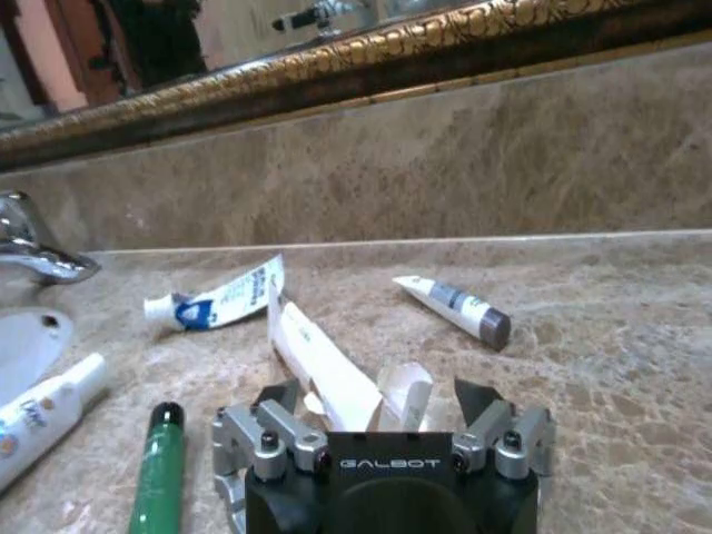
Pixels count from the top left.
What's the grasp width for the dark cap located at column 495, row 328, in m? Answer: About 0.023 meters.
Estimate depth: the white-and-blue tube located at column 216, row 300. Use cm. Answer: It's 39.9 centimeters away.
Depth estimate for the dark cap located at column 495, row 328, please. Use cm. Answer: Its depth is about 27.1 centimeters.
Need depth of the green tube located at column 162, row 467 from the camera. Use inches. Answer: It's roughly 9.1 inches from the lens.
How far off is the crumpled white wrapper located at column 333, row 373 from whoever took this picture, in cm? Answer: Around 24.5 centimeters.
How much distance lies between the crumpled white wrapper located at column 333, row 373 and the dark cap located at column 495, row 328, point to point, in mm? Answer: It's about 125 millimeters.
